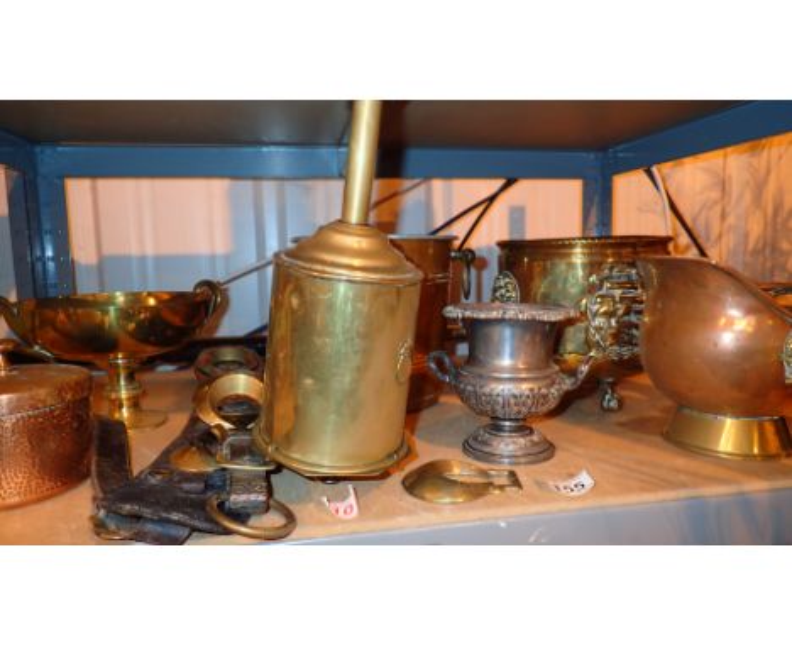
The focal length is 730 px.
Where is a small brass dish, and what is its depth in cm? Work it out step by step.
Pixel: (457, 481)
Edges: (401, 481), (518, 481)
Size in the image = 518 - 401 = 117 px
Actual size: about 12.9 cm
Distance = focal length * actual size / size in the image = 730 * 12.9 / 117 = 80.5 cm
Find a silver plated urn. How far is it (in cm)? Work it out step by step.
Pixel: (508, 376)
Edges: (508, 304), (510, 463)
Size in the image = sqrt((510 - 508)^2 + (463 - 304)^2) = 159 px
Actual size: about 18.8 cm
Distance = focal length * actual size / size in the image = 730 * 18.8 / 159 = 86.3 cm
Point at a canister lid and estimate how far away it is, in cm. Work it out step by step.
Pixel: (352, 254)
Edges: (278, 254), (422, 275)
Size in the image = sqrt((422 - 278)^2 + (275 - 254)^2) = 146 px
Actual size: about 14.1 cm
Distance = focal length * actual size / size in the image = 730 * 14.1 / 146 = 70.5 cm
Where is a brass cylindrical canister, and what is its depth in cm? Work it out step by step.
Pixel: (342, 339)
Edges: (325, 475), (366, 102)
Size in the image = sqrt((366 - 325)^2 + (475 - 102)^2) = 375 px
Actual size: about 36.4 cm
Distance = focal length * actual size / size in the image = 730 * 36.4 / 375 = 70.9 cm
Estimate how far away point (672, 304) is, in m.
0.89
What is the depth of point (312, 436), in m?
0.72
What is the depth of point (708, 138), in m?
1.21
